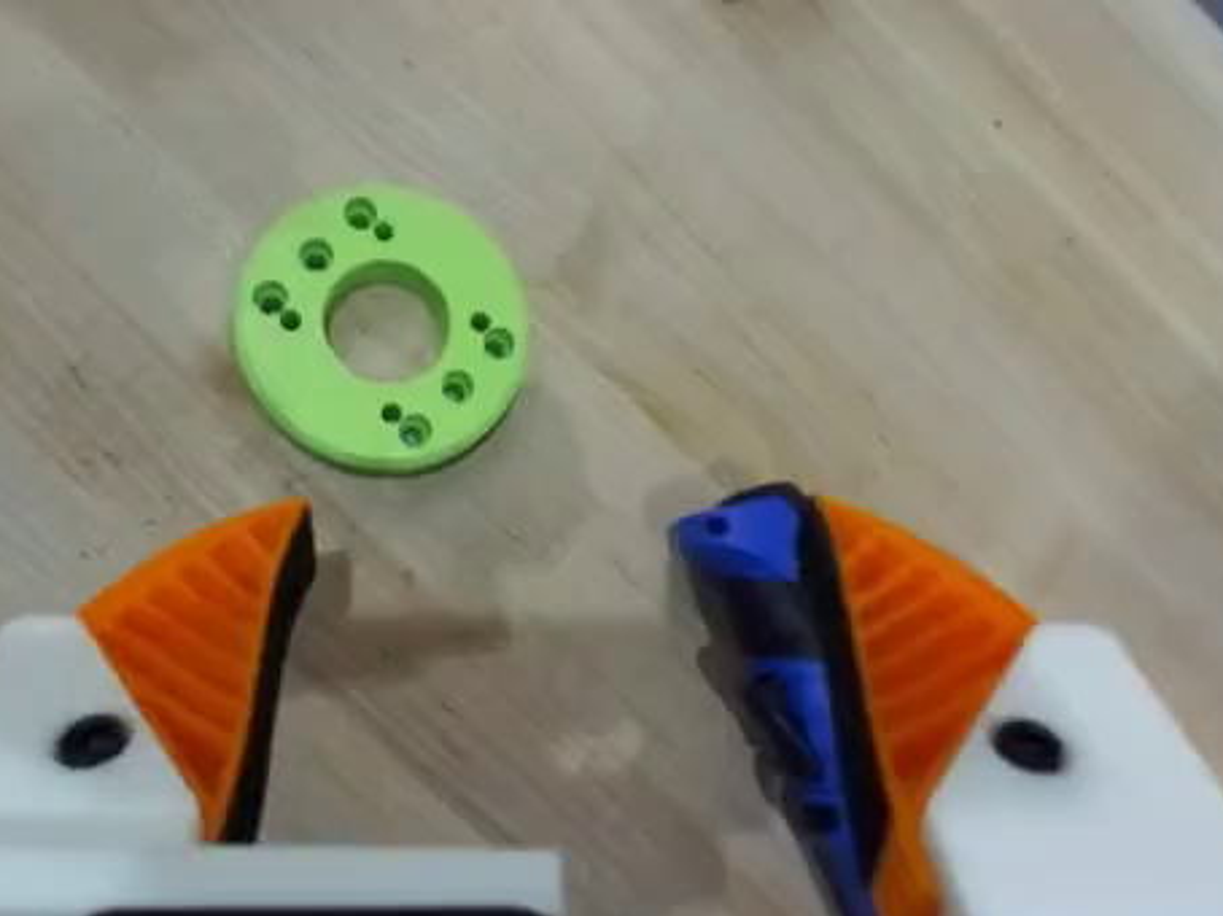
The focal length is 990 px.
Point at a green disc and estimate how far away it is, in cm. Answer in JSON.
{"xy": [375, 233], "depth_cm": 30.5}
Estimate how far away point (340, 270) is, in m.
0.296
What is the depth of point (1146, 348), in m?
0.390
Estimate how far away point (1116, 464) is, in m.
0.378
